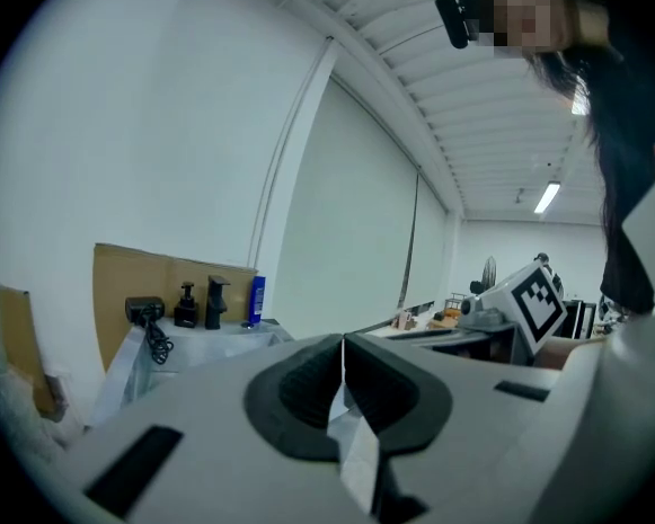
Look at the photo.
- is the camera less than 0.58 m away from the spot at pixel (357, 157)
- no
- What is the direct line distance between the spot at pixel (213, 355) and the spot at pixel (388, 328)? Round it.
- around 1.9 m
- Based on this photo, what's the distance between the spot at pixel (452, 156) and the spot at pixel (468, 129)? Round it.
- around 0.6 m
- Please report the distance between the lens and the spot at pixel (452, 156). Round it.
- around 1.8 m
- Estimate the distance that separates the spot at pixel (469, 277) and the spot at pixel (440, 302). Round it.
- around 1.0 m
